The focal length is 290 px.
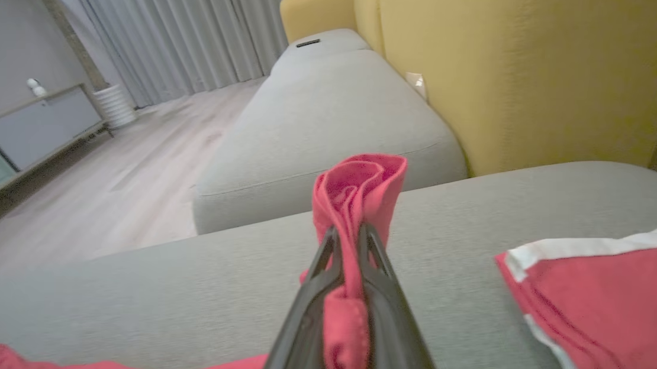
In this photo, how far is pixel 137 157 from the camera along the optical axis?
2073 millimetres

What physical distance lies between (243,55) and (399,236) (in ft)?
12.180

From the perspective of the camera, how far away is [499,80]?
0.434 metres

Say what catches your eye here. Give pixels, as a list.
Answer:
- red fabric [358,180]

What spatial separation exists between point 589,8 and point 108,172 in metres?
2.390

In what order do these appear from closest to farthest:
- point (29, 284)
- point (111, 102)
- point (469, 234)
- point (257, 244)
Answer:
point (469, 234) → point (257, 244) → point (29, 284) → point (111, 102)

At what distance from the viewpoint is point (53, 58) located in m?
2.698

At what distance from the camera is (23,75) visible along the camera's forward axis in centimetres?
240.6

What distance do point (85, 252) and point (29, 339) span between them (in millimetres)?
1110

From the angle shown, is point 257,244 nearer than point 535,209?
No

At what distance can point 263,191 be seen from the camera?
1.840 feet

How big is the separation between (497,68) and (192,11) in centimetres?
371.0

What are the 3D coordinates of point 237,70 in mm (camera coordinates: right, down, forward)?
(-1058, -1329, 3600)

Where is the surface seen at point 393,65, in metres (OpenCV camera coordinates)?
(0.269, -0.493, 1.233)

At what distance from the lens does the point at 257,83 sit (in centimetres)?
334.4

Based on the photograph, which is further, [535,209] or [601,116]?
[601,116]

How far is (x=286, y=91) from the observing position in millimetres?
973

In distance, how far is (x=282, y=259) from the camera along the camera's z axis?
0.300 metres
